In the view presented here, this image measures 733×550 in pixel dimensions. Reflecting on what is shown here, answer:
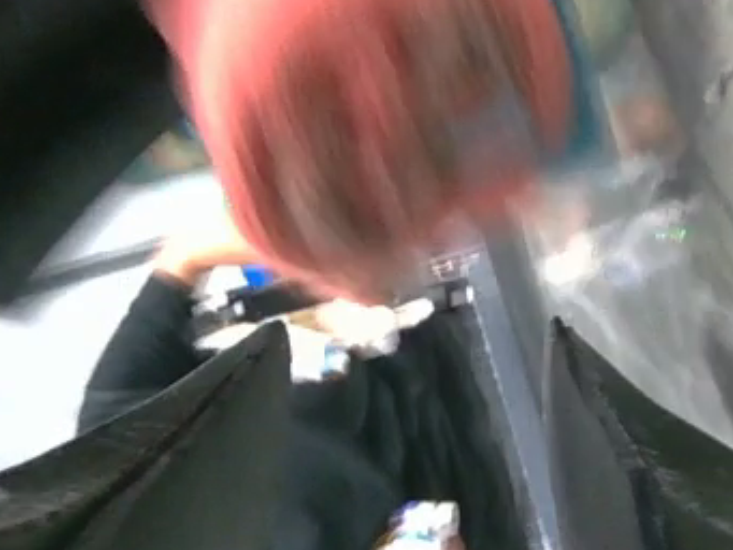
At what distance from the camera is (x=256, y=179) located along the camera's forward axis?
0.114 m

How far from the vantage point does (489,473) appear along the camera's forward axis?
1156mm

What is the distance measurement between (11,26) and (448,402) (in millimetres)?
1066

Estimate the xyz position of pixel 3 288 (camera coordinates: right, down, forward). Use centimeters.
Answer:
(-7.0, 0.3, 17.1)

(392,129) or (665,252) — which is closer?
(392,129)

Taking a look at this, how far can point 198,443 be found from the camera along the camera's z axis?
9.9 cm

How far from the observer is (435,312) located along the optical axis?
46.62 inches

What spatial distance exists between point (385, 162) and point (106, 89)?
0.252 ft

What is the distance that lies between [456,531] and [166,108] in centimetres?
106.8

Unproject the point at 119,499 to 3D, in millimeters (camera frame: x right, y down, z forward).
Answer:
(-22, 20, 79)

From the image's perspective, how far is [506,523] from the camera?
3.774ft

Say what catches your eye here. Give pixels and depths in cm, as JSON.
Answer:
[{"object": "orange towel", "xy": [353, 50], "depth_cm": 10.8}]

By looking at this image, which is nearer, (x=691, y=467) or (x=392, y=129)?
(x=691, y=467)

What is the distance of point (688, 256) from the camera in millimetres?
134

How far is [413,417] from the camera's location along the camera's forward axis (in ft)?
3.883

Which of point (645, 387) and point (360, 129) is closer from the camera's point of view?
point (360, 129)

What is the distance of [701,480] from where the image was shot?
0.257ft

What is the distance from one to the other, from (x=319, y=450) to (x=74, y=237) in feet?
3.413
